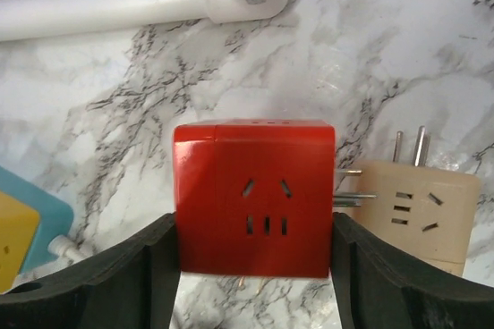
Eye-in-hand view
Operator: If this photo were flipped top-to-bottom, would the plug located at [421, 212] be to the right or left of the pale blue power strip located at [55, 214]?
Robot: Right
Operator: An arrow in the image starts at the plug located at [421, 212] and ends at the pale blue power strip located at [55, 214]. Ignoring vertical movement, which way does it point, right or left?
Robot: Left
